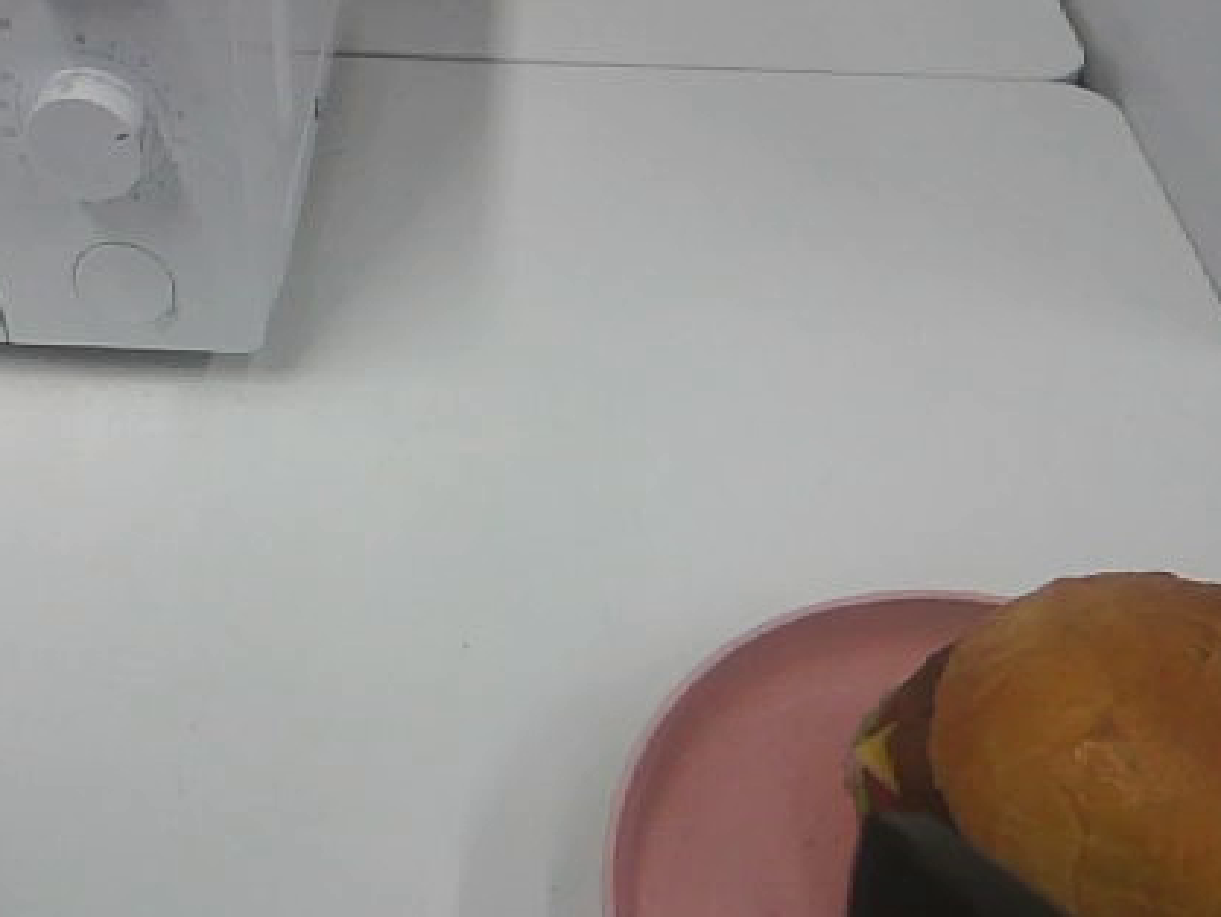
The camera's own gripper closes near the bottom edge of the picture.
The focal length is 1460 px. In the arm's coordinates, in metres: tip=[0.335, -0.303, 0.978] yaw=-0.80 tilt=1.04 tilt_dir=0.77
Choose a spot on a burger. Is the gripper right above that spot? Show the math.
Burger: pixel (1128, 769)
Going straight down, the gripper lands: below the picture
Offset right in the picture: about 0.151 m
Offset up in the picture: about 0.096 m
Picture right, in the arm's axes = (cos(yaw), sin(yaw)) = (cos(-0.80), sin(-0.80)) = (0.697, -0.717)
Picture up, in the arm's axes = (-sin(yaw), cos(yaw)) = (0.717, 0.697)
Move = offset right * picture right + offset up * picture up = 0.151 * (0.697, -0.717) + 0.096 * (0.717, 0.697) = (0.174, -0.041) m
New position = tip + move = (0.335, -0.303) + (0.174, -0.041) = (0.509, -0.344) m
Length of the move = sqrt(0.174^2 + (-0.041)^2) = 0.179 m
Lined up (within 0.02 m)? 0.179 >= 0.02, so no
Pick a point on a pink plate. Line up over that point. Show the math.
Pink plate: pixel (734, 900)
Going straight down, the gripper lands: below the picture
Offset right in the picture: about 0.092 m
Offset up in the picture: about 0.111 m
Picture right, in the arm's axes = (cos(yaw), sin(yaw)) = (cos(-0.80), sin(-0.80)) = (0.697, -0.717)
Picture up, in the arm's axes = (-sin(yaw), cos(yaw)) = (0.717, 0.697)
Move = offset right * picture right + offset up * picture up = 0.092 * (0.697, -0.717) + 0.111 * (0.717, 0.697) = (0.144, 0.011) m
New position = tip + move = (0.335, -0.303) + (0.144, 0.011) = (0.479, -0.292) m
Length of the move = sqrt(0.144^2 + 0.011^2) = 0.144 m
Already lined up (within 0.02 m)? 0.144 >= 0.02, so no
